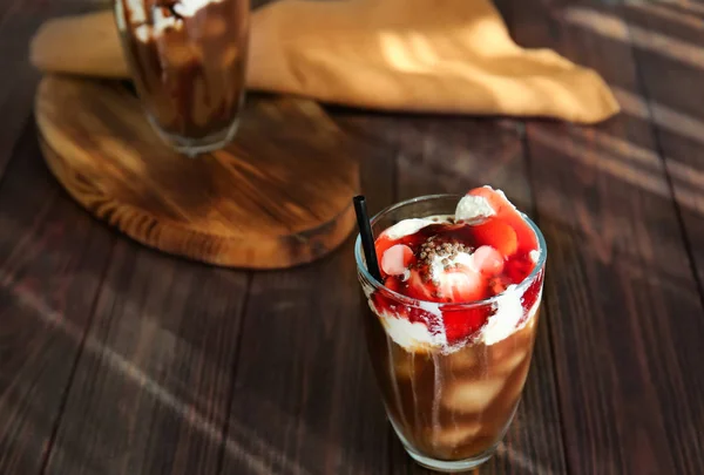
(1) What length does the glass rim at pixel (x=441, y=304) have?
Solution: I'd put the glass rim at pixel (x=441, y=304) at 8.5 cm.
(2) Is the dessert in glass at pixel (x=453, y=320)'s width under 10 cm?
Solution: yep
(3) What's the biggest dimension of the dessert in glass at pixel (x=453, y=320)?
Solution: 12.4 cm.
(4) Would you mind estimating how wide the black drinking straw at pixel (x=366, y=237) is?
Solution: Just about 0.5 cm.
(5) How long is the strawberry piece at pixel (x=508, y=217) in reality?
Solution: I'd say 3.8 cm.
(6) what depth is the dessert in glass at pixel (x=453, y=320) at
Solution: The depth is 61.2 cm.
